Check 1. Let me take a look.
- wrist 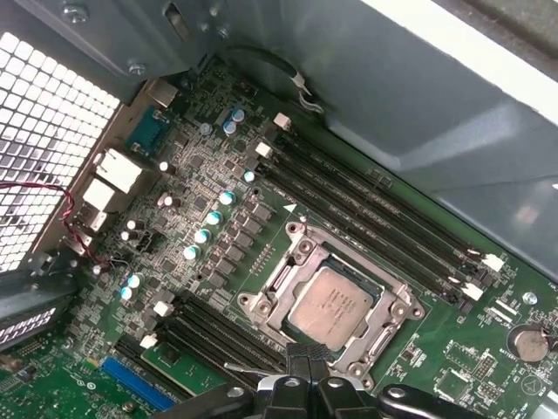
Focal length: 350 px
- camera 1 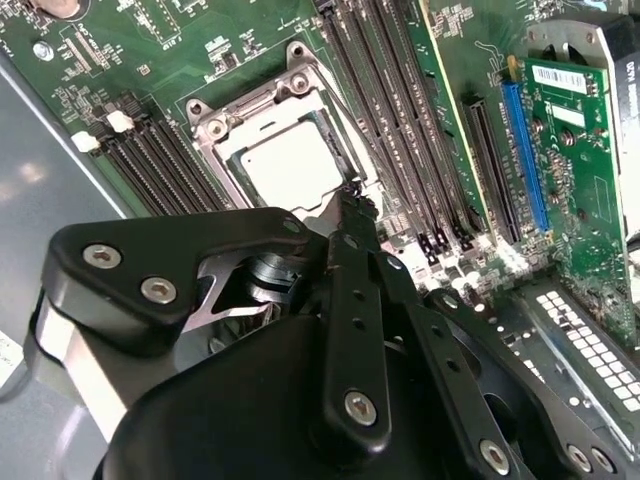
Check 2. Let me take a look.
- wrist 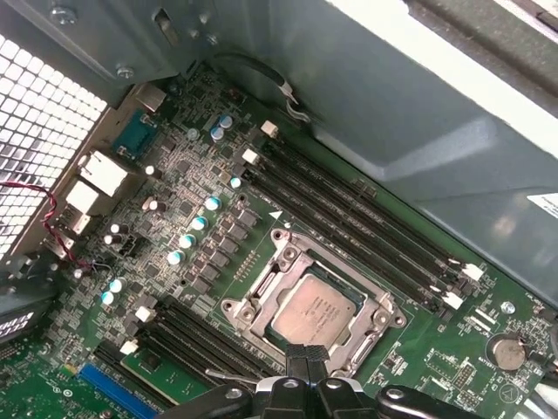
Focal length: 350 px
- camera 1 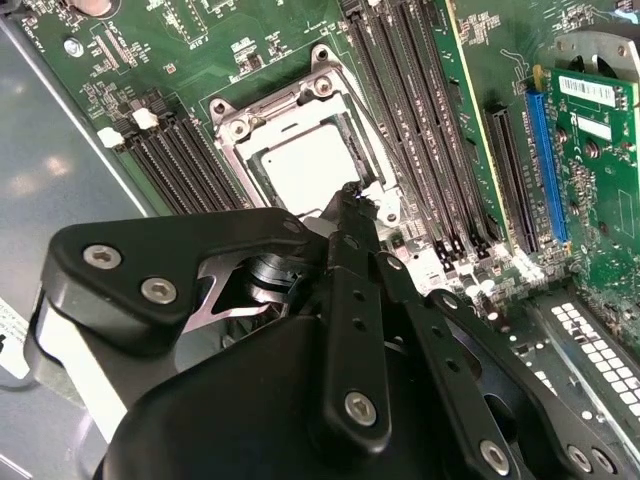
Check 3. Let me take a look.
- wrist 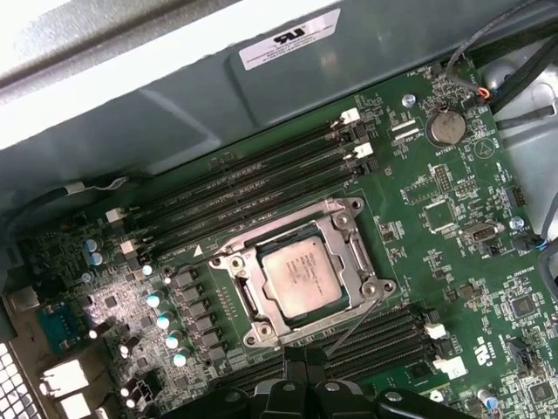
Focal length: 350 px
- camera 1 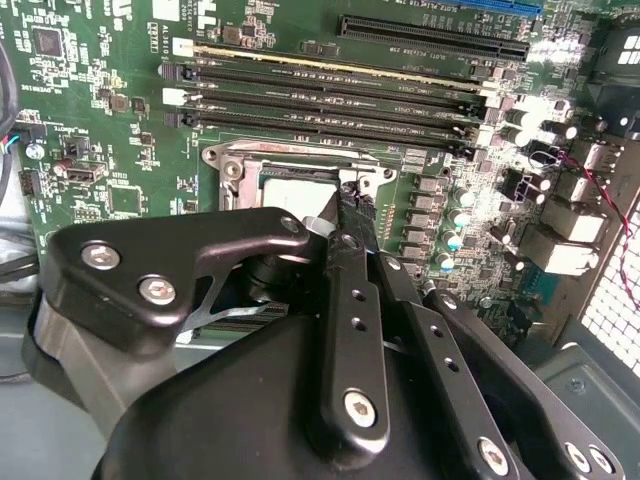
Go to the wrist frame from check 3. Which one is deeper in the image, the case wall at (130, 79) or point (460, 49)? point (460, 49)
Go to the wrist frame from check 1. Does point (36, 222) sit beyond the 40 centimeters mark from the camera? No
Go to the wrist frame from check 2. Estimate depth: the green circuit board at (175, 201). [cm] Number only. 22.2
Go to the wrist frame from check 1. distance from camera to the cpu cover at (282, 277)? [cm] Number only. 21.6
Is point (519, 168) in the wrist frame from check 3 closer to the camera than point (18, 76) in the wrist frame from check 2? No
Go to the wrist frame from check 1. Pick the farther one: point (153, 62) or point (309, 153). point (309, 153)
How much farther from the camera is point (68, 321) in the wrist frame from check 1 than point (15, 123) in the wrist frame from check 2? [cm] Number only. 8.8
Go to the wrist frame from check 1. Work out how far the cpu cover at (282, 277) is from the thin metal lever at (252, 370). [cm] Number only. 6.2
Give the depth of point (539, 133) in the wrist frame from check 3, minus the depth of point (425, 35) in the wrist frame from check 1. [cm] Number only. 15.2
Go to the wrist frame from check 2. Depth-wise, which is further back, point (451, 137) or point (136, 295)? point (136, 295)
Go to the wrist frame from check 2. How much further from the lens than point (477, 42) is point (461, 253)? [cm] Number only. 14.6
